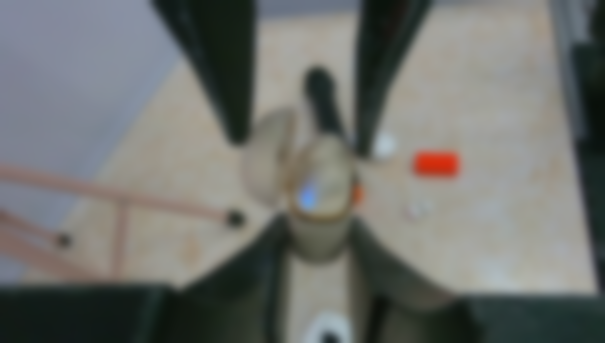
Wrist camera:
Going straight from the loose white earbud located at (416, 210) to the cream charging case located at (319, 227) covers 31 centimetres.
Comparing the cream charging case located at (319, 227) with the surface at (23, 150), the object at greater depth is the surface at (23, 150).
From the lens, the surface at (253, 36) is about 15 centimetres away.
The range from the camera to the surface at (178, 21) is 11 centimetres.
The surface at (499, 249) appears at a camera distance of 36 centimetres.
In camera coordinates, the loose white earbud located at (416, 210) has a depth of 40 centimetres.
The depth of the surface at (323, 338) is 33 centimetres.
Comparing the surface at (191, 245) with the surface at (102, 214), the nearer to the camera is the surface at (191, 245).
